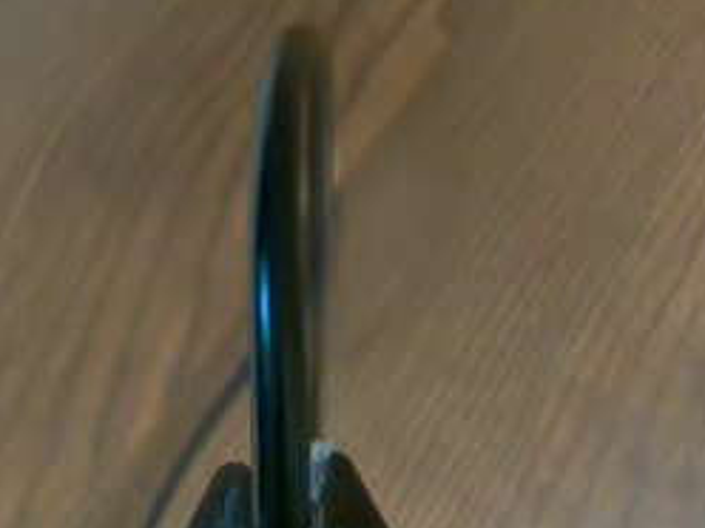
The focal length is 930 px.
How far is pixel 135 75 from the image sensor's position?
392 millimetres

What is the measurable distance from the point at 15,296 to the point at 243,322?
4.05 inches

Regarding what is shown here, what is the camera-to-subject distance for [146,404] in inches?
14.09

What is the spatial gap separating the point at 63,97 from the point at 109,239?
0.236 ft

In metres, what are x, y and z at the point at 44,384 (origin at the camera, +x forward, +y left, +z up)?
(0.368, 0.126, -0.049)

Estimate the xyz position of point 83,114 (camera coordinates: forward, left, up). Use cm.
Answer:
(39.2, 11.8, 6.5)

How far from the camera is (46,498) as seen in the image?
358mm

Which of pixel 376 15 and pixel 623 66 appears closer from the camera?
pixel 623 66

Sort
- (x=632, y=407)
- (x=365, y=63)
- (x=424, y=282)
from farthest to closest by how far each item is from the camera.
(x=365, y=63), (x=424, y=282), (x=632, y=407)

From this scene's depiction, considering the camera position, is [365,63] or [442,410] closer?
[442,410]

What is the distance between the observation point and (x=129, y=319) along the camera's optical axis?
14.44 inches

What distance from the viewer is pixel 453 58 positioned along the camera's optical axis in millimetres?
364

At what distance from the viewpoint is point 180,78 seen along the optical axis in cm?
38.7

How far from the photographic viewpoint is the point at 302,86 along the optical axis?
364 mm

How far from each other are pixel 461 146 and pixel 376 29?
0.202 ft

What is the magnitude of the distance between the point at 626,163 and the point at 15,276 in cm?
24.8

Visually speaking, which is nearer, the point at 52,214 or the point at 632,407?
the point at 632,407

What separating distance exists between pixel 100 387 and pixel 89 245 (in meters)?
0.060

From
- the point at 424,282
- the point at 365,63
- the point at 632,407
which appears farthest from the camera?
the point at 365,63

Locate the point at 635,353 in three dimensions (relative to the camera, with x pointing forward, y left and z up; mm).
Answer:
(328, -96, -30)

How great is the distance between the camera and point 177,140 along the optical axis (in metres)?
0.380

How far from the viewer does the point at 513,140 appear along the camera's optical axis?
352 millimetres

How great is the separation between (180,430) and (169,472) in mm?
16
